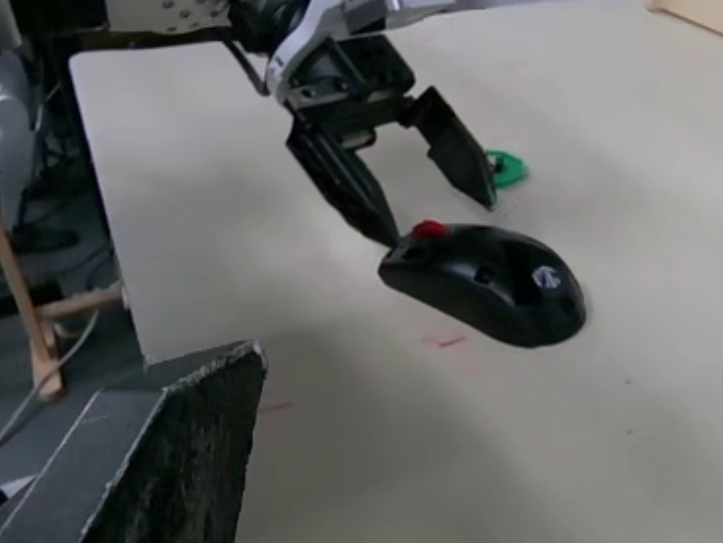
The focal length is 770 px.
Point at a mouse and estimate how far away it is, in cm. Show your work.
Pixel: (486, 275)
Edge pixels: (405, 235), (583, 322)
Apparent size = sqrt((583 - 405)^2 + (322 - 235)^2) = 198 px
Physical size ≈ 9.8 cm
Depth = focal length * physical size / apparent size = 770 * 9.8 / 198 = 38.1 cm
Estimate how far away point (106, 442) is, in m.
0.066
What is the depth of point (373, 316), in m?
0.374
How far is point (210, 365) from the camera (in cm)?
8.6
